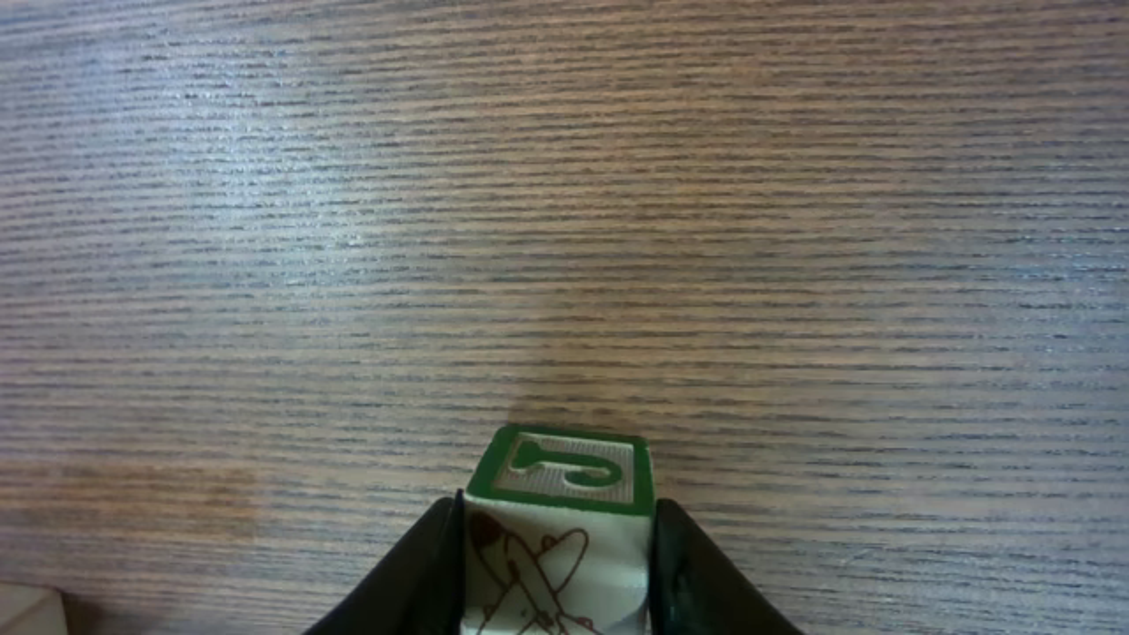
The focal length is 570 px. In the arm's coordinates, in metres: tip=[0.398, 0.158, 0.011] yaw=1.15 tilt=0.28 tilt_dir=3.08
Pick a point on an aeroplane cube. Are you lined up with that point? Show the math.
Aeroplane cube: at (561, 484)
Where the gripper would land: (557, 526)
Gap right in the image ≈ 0.001 m
Gap up in the image ≈ 0.008 m
Image right, in the arm's axes = (cos(yaw), sin(yaw)) = (cos(1.15), sin(1.15)) = (0.408, 0.913)
Image up, in the arm's axes = (-sin(yaw), cos(yaw)) = (-0.913, 0.408)
Move = gap right · image right + gap up · image up = 0.001 · (0.408, 0.913) + 0.008 · (-0.913, 0.408) = (-0.007, 0.004) m
Target = tip + move = (0.398, 0.158) + (-0.007, 0.004) = (0.391, 0.162) m
Length of the move = √((-0.007)² + 0.004²) = 0.008 m
Lined up (within 0.02 m)? 0.008 < 0.02, so yes
